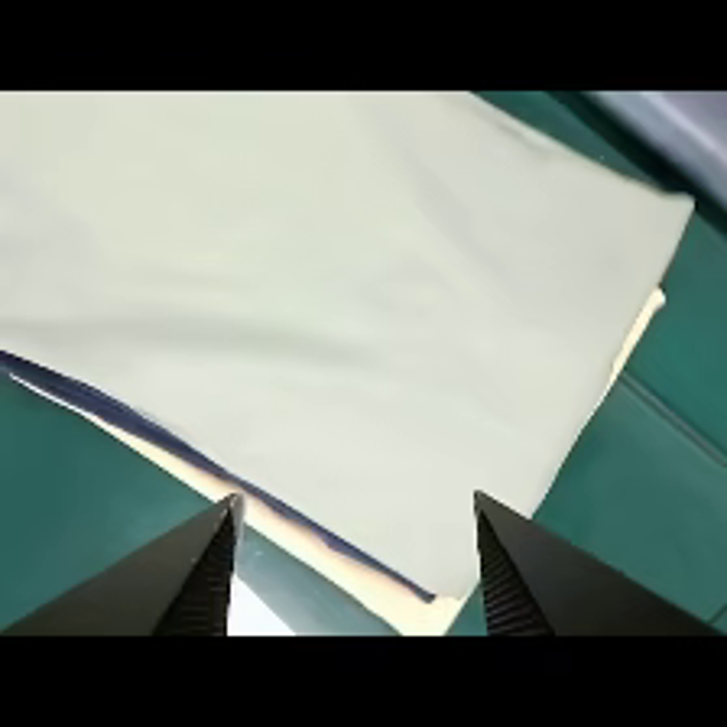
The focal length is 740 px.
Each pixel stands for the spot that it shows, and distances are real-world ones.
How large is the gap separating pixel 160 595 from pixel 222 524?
0.03m

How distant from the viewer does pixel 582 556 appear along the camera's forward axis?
0.421ft

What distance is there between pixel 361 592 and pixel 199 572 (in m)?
0.30

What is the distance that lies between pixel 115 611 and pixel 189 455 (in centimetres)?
33.1

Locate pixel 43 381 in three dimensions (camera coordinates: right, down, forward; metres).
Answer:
(-0.163, -0.014, 0.445)

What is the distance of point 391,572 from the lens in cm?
41.9

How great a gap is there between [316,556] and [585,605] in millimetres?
326

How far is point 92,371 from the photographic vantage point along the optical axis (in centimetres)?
44.6

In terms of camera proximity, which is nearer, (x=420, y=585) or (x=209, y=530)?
(x=209, y=530)

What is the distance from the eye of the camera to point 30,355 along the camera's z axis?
0.45 meters

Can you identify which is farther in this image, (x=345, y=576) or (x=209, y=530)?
(x=345, y=576)

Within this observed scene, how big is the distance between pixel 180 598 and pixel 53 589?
349 millimetres

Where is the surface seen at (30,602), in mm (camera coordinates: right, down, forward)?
(-170, 118, 445)

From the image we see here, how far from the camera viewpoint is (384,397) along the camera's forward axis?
0.41m

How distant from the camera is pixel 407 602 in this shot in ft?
1.37

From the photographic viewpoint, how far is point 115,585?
0.12 meters

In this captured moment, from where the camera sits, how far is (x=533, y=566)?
0.13 metres

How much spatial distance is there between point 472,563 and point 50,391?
0.26 meters

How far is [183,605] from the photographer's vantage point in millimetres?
130

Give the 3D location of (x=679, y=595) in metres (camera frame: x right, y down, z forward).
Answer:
(0.192, 0.101, 0.394)
